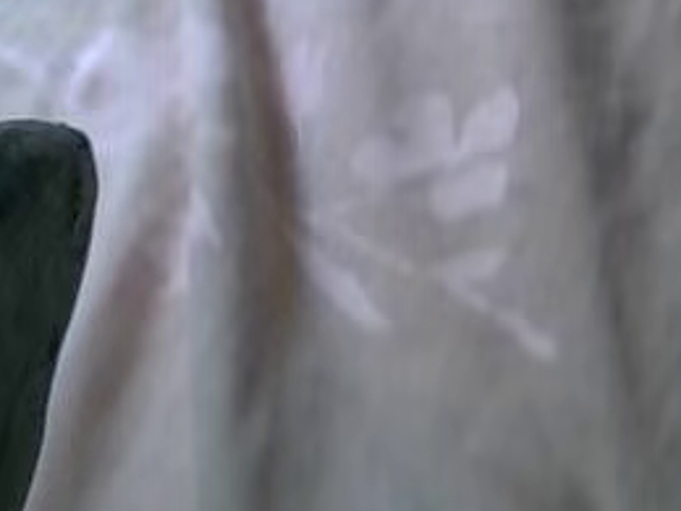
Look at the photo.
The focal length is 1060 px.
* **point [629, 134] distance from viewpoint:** 0.22 metres.
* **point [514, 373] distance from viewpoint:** 0.20 metres.
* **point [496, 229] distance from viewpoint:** 0.22 metres.
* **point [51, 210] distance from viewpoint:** 0.10 metres.
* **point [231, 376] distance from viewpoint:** 0.22 metres.
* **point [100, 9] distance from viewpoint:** 0.31 metres.
